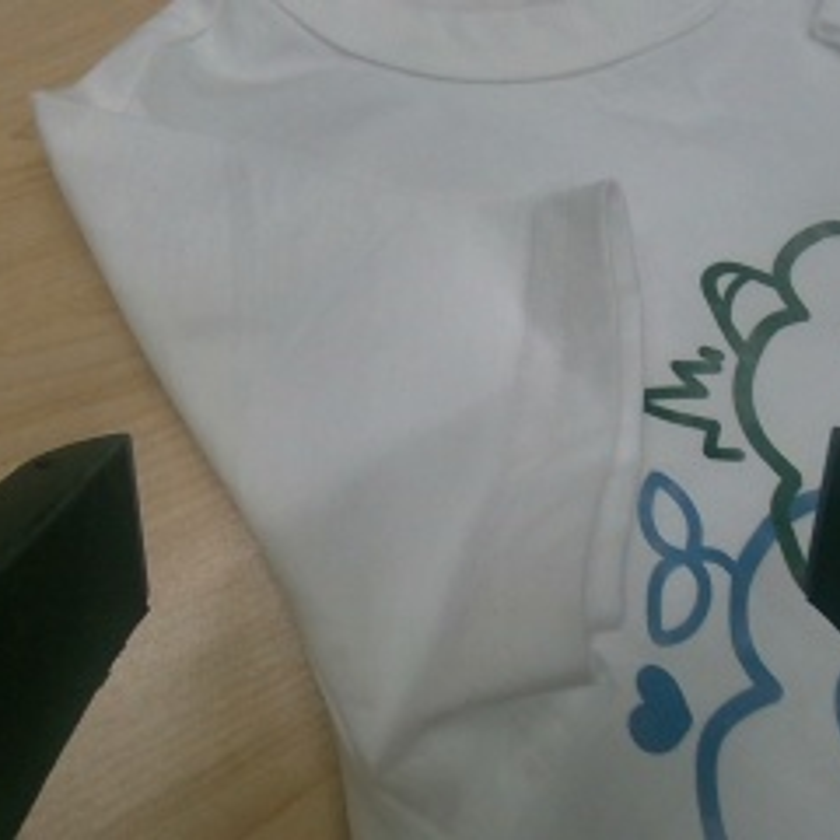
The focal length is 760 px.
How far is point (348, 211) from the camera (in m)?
0.169
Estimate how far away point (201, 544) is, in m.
0.142
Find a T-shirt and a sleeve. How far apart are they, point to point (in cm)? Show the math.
T-shirt: pixel (537, 250), depth ≈ 16.8 cm
Sleeve: pixel (386, 330), depth ≈ 15.9 cm
Difference across the image ≈ 3.8 cm
Depth difference = 16.8 − 15.9 = 0.9 cm
Distance = √(difference across the image² + depth difference²) = √(3.8² + 0.9²) = 3.9 cm
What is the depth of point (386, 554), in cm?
14.3
